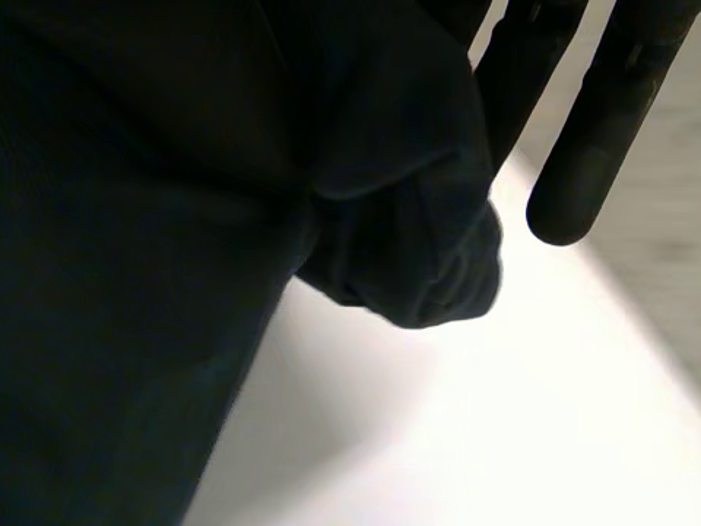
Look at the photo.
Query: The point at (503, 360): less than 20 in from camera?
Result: yes
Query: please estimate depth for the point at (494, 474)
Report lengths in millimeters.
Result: 309 mm
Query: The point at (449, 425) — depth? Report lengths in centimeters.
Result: 31.1 cm
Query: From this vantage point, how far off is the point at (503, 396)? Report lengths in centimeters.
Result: 35.5 cm
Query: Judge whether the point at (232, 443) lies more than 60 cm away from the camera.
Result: no
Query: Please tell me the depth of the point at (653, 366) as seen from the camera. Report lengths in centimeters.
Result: 53.7 cm
